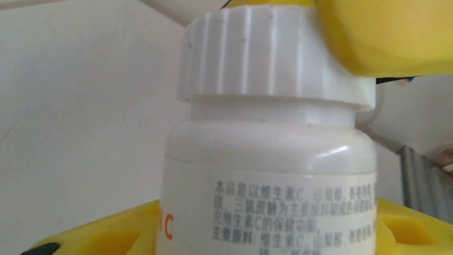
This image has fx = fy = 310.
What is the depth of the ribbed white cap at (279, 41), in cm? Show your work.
Physical size ≈ 1.6 cm
Opposite edges: (276, 97), (281, 6)
Size in pixels = √((281 − 276)² + (97 − 6)²) = 91 px
Depth = focal length × physical size ÷ size in pixels = 310 × 1.6 ÷ 91 = 5.5 cm
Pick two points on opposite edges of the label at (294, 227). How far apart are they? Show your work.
Physical size ≈ 3.9 cm
Opposite edges: (160, 219), (375, 233)
Size in pixels = √((375 − 160)² + (233 − 219)²) = 215 px
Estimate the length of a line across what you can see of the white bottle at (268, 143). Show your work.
Physical size ≈ 3.9 cm
Opposite edges: (168, 143), (371, 143)
Size in pixels = 371 − 168 = 203 px
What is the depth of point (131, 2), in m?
0.685
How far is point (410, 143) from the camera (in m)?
0.668
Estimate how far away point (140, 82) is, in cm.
47.9
